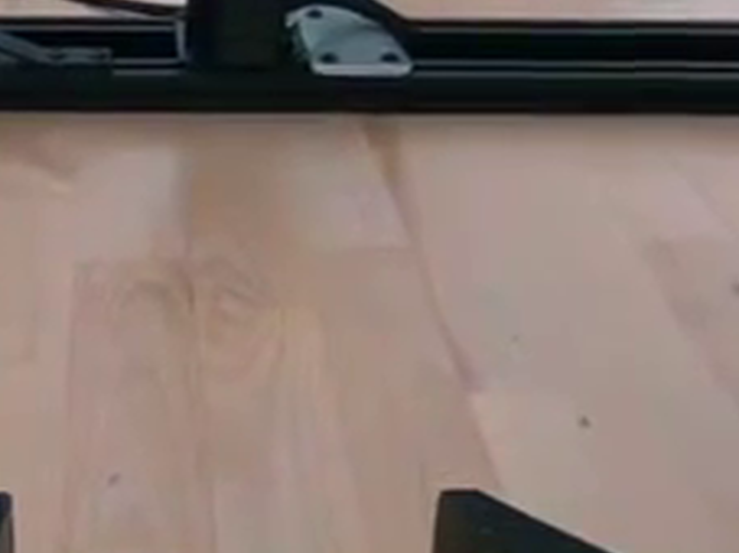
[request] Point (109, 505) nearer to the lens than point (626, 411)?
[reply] yes
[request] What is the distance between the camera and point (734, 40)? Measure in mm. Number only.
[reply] 632
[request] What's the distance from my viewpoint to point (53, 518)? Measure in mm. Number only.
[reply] 310
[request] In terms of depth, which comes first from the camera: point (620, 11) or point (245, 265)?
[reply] point (245, 265)
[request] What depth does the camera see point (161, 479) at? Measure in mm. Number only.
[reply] 331
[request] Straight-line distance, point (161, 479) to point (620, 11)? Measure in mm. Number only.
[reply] 455
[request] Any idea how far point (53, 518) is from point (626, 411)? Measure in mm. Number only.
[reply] 203
